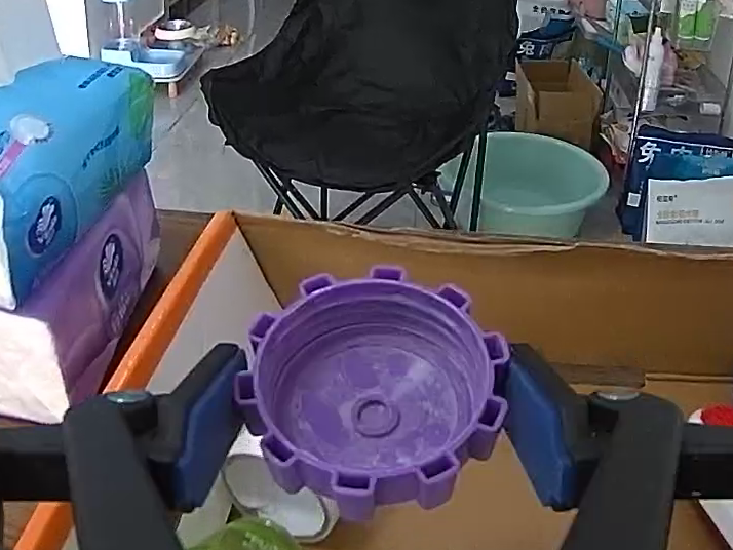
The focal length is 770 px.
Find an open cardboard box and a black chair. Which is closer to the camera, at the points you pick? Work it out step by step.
Open cardboard box: at (586, 275), depth ≈ 31.0 cm
Black chair: at (371, 85), depth ≈ 155.5 cm
Depths: 31.0 < 155.5
Closer: open cardboard box
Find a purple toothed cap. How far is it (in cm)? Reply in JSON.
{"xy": [376, 398], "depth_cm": 14.8}
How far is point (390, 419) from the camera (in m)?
0.14
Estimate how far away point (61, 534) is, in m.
0.17
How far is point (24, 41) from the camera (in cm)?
31.7
